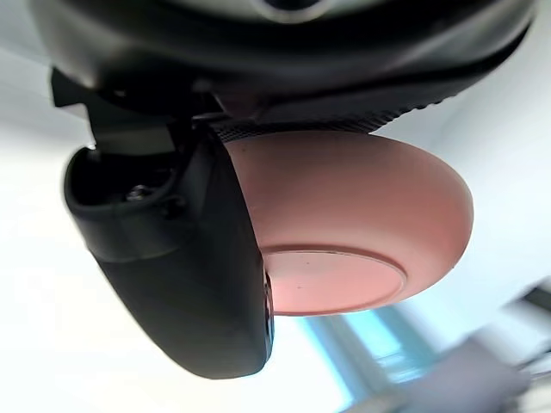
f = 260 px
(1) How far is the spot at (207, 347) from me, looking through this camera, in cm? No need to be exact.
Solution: Approx. 8 centimeters.
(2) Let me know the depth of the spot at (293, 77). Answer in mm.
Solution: Approx. 48 millimeters.
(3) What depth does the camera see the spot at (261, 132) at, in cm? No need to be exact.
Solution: Approx. 9 centimeters.
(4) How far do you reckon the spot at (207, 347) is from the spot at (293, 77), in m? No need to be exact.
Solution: Approx. 0.08 meters.
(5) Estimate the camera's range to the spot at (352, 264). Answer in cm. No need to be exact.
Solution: Approx. 12 centimeters.
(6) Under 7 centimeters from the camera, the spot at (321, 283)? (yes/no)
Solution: No.
